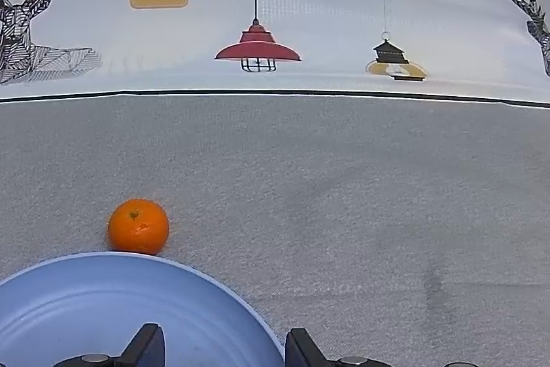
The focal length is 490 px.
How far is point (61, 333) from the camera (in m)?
0.261
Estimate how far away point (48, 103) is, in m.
0.408
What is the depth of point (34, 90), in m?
0.422
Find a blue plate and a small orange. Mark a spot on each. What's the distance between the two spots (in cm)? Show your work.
Blue plate: pixel (75, 305), depth ≈ 27.1 cm
Small orange: pixel (137, 228), depth ≈ 29.2 cm
Difference across the image ≈ 5.5 cm
Depth difference = 29.2 - 27.1 = 2.1 cm
Total distance = sqrt(difference across the image^2 + depth difference^2) = sqrt(5.5^2 + 2.1^2) = 5.9 cm
